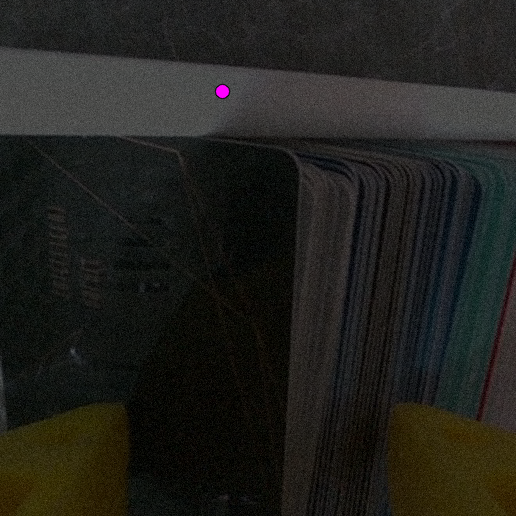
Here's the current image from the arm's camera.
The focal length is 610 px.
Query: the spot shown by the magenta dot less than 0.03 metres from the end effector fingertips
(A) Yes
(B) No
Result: B
